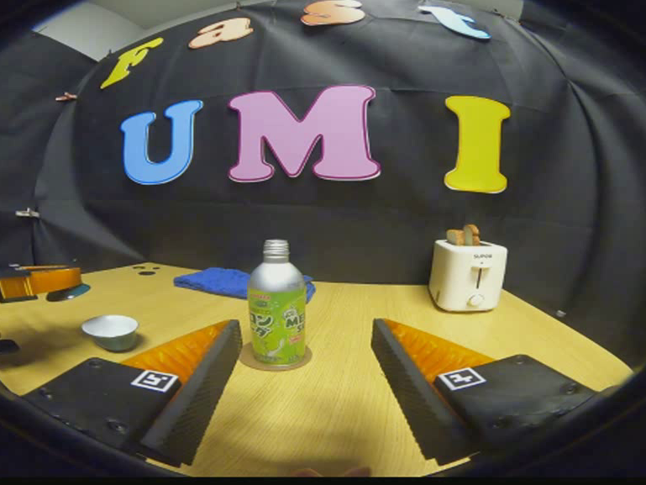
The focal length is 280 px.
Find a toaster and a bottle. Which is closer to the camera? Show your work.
Toaster: pixel (466, 265), depth ≈ 47.4 cm
Bottle: pixel (275, 282), depth ≈ 32.9 cm
Depths: 32.9 < 47.4
Closer: bottle
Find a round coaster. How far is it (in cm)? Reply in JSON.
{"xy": [275, 368], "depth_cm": 32.4}
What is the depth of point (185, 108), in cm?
78.4
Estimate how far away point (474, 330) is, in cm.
40.2
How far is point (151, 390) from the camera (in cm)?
6.7
